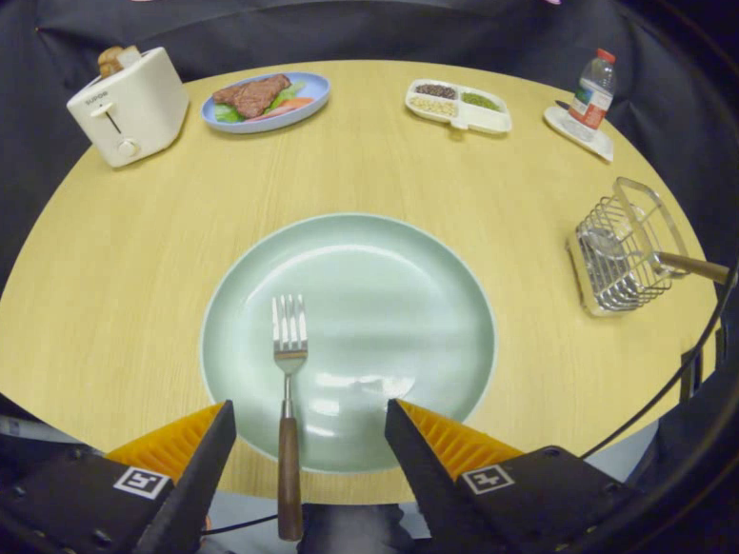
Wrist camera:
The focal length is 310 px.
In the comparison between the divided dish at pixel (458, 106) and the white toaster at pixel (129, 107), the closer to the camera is the white toaster.
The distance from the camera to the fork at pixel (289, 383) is 18.6 centimeters.
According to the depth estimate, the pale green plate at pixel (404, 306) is 22.3 centimeters from the camera.
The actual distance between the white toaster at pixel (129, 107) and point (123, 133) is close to 4.7 centimeters.
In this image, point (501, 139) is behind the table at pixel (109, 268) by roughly 13.3 centimeters.
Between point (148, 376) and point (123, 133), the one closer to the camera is point (148, 376).
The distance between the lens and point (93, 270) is 22.9 centimeters.
